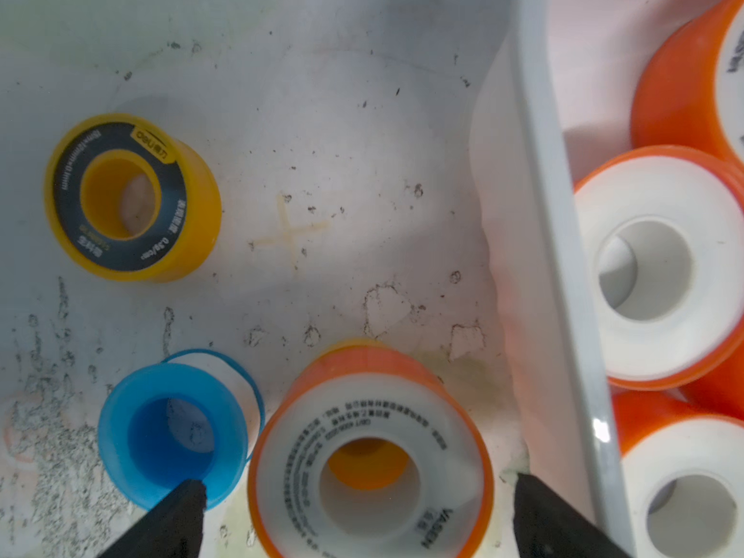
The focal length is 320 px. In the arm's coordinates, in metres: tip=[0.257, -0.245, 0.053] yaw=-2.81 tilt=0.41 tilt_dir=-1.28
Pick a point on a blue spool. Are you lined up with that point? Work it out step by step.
Blue spool: pixel (148, 461)
Where the gripper would land: (356, 420)
Gap right in the picture ~ -0.078 m
Gap up in the picture ~ -0.008 m
Picture right, in the arm's axes = (cos(yaw), sin(yaw)) = (cos(-2.81), sin(-2.81)) = (-0.946, -0.326)
Picture up, in the arm's axes = (-sin(yaw), cos(yaw)) = (0.326, -0.946)
Move = gap right * picture right + gap up * picture up = -0.078 * (-0.946, -0.326) + (-0.008) * (0.326, -0.946) = (0.071, 0.033) m
Goal = tip + move = (0.257, -0.245) + (0.071, 0.033) = (0.328, -0.212) m
Length of the move = sqrt(0.071**2 + 0.033**2) = 0.078 m
Lined up (within 0.02 m)? 0.078 >= 0.02, so no
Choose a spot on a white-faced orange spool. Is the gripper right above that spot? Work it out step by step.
White-faced orange spool: pixel (715, 487)
Where the gripper would land: (356, 420)
Gap right in the picture ~ 0.124 m
Gap up in the picture ~ -0.012 m
Picture right, in the arm's axes = (cos(yaw), sin(yaw)) = (cos(-2.81), sin(-2.81)) = (-0.946, -0.326)
Picture up, in the arm's axes = (-sin(yaw), cos(yaw)) = (0.326, -0.946)
Move = gap right * picture right + gap up * picture up = 0.124 * (-0.946, -0.326) + (-0.012) * (0.326, -0.946) = (-0.121, -0.029) m
Goal = tip + move = (0.257, -0.245) + (-0.121, -0.029) = (0.136, -0.274) m
Length of the move = sqrt((-0.121)**2 + (-0.029)**2) = 0.124 m
Lined up (within 0.02 m)? 0.124 >= 0.02, so no
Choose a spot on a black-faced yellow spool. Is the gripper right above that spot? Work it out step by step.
Black-faced yellow spool: pixel (132, 197)
Where the gripper would land: (356, 420)
Gap right in the picture ~ -0.088 m
Gap up in the picture ~ 0.086 m
Picture right, in the arm's axes = (cos(yaw), sin(yaw)) = (cos(-2.81), sin(-2.81)) = (-0.946, -0.326)
Picture up, in the arm's axes = (-sin(yaw), cos(yaw)) = (0.326, -0.946)
Move = gap right * picture right + gap up * picture up = -0.088 * (-0.946, -0.326) + 0.086 * (0.326, -0.946) = (0.111, -0.053) m
Goal = tip + move = (0.257, -0.245) + (0.111, -0.053) = (0.368, -0.298) m
Length of the move = sqrt(0.111**2 + (-0.053)**2) = 0.123 m
Lined up (within 0.02 m)? 0.123 >= 0.02, so no
